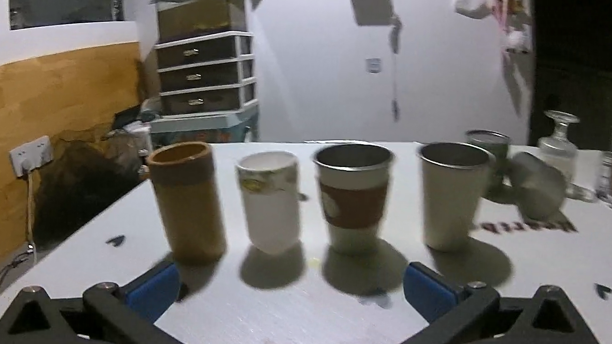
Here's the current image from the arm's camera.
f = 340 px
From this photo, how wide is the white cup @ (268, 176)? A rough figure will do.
Something like 57 millimeters.
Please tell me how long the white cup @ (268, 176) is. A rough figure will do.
I'd put the white cup @ (268, 176) at 112 millimeters.
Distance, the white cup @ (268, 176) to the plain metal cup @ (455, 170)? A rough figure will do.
I'd say 181 millimeters.
